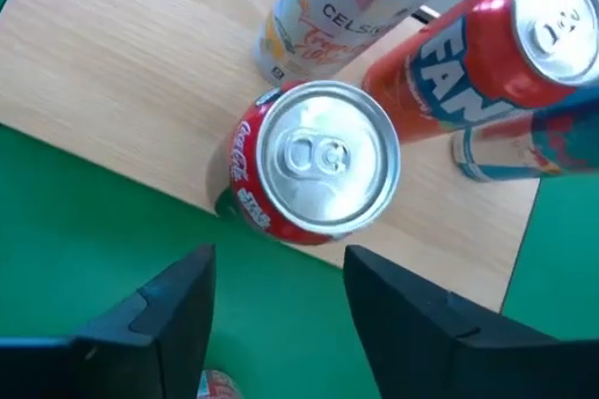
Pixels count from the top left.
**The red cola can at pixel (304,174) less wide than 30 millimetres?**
No

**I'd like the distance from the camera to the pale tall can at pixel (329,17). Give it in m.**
~0.163 metres

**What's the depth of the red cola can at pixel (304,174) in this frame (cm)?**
~12.9 centimetres

